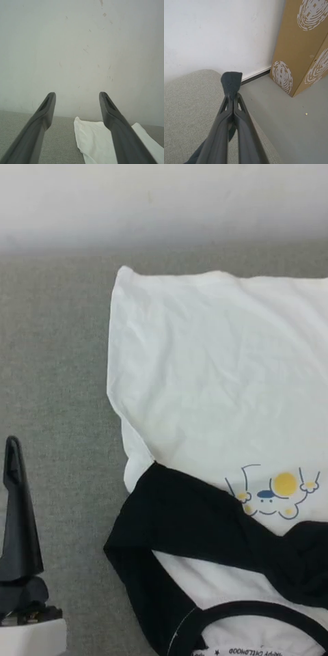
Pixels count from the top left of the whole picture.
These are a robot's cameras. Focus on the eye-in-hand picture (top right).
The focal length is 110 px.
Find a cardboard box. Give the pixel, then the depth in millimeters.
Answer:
(300,45), 585 millimeters

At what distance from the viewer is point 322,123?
0.671 m

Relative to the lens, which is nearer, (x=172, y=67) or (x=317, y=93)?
(x=172, y=67)

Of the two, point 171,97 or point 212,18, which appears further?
point 212,18

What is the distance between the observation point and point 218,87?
421mm

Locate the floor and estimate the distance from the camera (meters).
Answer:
(304, 127), 0.654 meters

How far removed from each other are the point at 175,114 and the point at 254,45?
0.561m

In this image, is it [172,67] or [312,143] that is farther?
[312,143]

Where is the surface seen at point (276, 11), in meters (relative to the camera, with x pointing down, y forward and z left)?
(-0.380, 0.620, -0.164)

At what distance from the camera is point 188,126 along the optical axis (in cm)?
29.9

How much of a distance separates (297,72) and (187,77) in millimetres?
582

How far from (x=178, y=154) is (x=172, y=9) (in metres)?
0.468

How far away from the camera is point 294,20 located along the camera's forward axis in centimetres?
54.8

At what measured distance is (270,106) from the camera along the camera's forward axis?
74.9cm

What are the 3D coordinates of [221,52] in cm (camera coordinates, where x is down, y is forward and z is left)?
(-16.0, 60.2, 13.5)

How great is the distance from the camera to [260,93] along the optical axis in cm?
82.1

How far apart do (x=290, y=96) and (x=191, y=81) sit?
64.3 cm

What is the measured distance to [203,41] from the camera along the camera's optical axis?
507 millimetres

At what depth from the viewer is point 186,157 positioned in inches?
9.78
